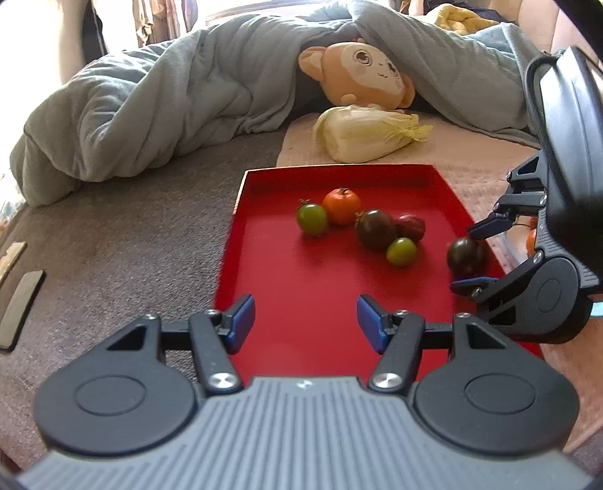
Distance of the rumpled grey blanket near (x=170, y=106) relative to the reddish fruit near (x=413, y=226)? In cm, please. 40.6 centimetres.
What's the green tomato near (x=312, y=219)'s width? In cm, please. 3.0 centimetres.
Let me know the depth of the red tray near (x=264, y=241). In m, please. 0.284 metres.
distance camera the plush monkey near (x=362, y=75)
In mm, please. 422 millimetres.
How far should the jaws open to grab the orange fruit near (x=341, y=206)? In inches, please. 1.5 inches.
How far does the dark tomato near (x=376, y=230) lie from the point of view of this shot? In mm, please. 248 millimetres.
